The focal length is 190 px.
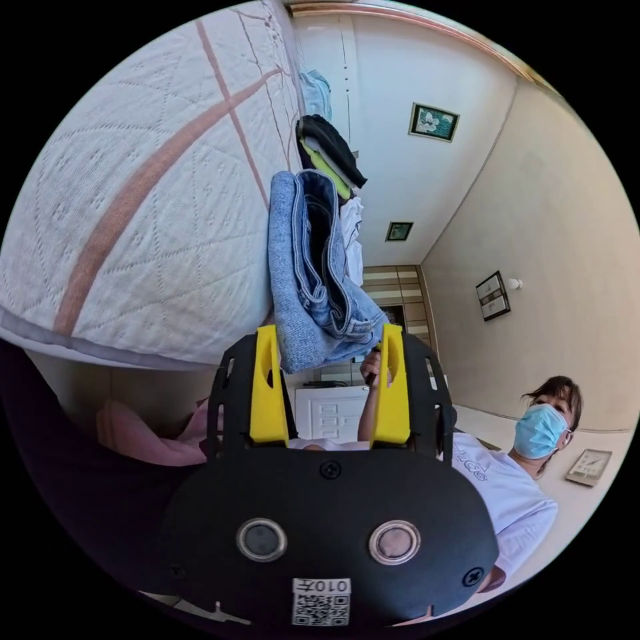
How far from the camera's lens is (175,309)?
4.36 inches

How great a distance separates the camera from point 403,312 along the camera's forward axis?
18.245ft

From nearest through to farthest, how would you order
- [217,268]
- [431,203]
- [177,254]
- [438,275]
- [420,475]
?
1. [420,475]
2. [177,254]
3. [217,268]
4. [431,203]
5. [438,275]

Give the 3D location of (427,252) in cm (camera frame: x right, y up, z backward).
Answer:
(317.3, 223.1, -481.9)

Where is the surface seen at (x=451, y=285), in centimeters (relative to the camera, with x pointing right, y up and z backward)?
(332.1, 106.3, -406.9)

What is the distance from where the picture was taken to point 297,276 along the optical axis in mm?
226

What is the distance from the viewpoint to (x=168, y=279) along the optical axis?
0.324 ft

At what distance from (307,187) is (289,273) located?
0.18 metres

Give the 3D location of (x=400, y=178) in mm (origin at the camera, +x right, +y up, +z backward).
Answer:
(1387, 2609, -2500)

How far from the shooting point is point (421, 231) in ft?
12.78

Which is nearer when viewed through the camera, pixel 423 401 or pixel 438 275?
pixel 423 401

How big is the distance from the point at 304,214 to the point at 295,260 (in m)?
0.10

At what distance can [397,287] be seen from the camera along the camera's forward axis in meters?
5.65

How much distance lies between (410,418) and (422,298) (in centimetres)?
636.4

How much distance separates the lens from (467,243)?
10.232 feet

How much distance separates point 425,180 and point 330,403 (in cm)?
436.1

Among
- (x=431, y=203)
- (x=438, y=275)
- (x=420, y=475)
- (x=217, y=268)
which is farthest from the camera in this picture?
(x=438, y=275)

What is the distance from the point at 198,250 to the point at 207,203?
39mm

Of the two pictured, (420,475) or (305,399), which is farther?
(305,399)

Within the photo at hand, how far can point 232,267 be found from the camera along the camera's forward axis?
166mm

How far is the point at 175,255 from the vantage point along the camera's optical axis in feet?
0.32

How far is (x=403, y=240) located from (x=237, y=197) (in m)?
5.18

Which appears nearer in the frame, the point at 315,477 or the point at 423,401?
the point at 315,477
